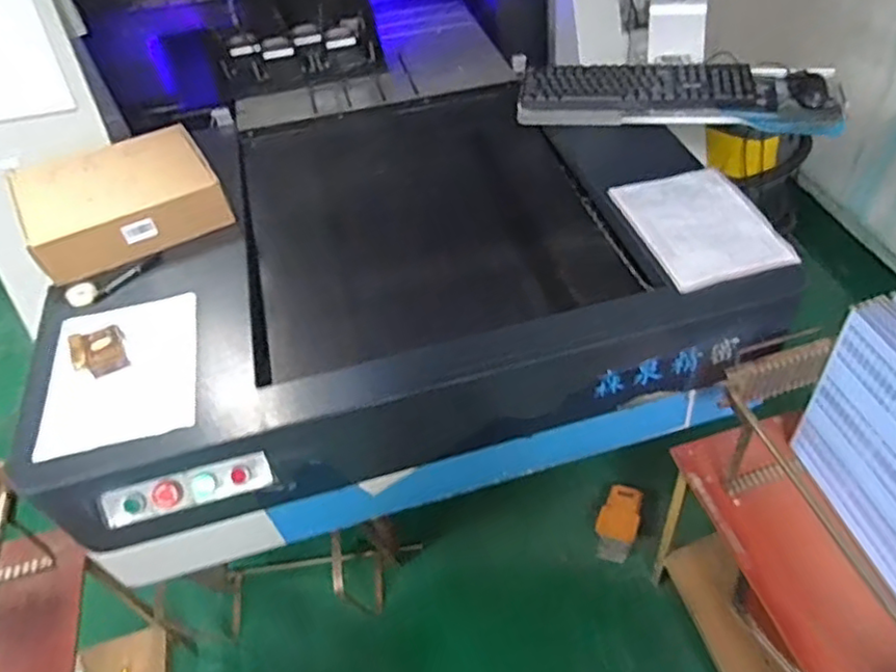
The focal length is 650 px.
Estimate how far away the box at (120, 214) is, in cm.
121.2
